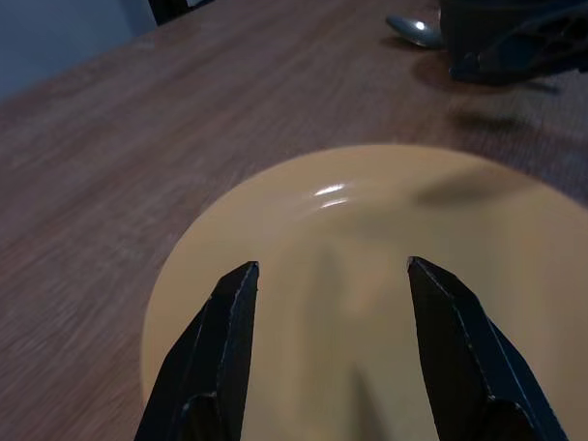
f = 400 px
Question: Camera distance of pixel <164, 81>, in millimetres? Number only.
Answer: 405

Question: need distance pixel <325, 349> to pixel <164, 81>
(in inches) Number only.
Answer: 13.5

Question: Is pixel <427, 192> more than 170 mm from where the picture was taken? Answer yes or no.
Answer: Yes.

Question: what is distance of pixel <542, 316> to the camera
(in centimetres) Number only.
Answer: 16.3

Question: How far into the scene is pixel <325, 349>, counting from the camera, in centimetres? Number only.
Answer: 16.3

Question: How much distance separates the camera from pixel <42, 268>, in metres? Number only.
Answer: 0.221

